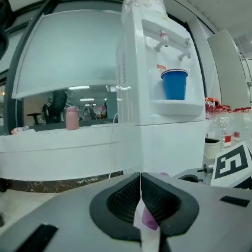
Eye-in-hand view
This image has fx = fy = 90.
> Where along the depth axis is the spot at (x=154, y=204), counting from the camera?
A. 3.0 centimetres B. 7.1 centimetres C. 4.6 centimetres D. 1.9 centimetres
B. 7.1 centimetres
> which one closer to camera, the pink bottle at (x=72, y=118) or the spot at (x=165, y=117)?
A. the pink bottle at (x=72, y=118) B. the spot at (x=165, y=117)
B. the spot at (x=165, y=117)
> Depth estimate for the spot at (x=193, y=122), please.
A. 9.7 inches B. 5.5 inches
A. 9.7 inches
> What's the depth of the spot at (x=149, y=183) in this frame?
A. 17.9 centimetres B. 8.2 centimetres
B. 8.2 centimetres
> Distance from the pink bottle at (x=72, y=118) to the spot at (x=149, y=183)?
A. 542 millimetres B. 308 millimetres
A. 542 millimetres
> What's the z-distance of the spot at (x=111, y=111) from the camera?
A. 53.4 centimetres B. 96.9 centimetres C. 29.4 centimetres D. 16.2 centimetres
B. 96.9 centimetres
